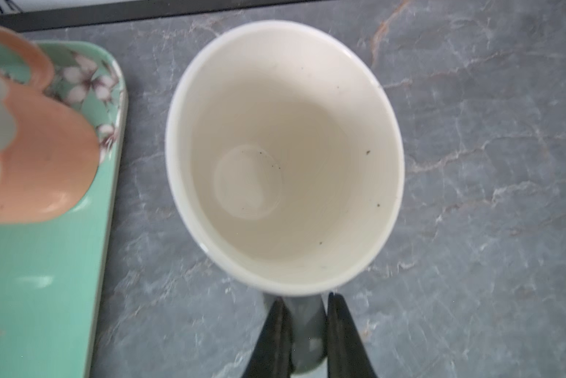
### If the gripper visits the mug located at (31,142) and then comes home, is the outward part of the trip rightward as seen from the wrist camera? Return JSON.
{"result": "no"}

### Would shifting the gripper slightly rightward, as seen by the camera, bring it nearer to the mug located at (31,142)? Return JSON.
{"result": "no"}

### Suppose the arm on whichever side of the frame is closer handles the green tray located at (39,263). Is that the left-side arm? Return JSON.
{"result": "yes"}

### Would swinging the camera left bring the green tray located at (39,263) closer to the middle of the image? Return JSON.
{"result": "yes"}

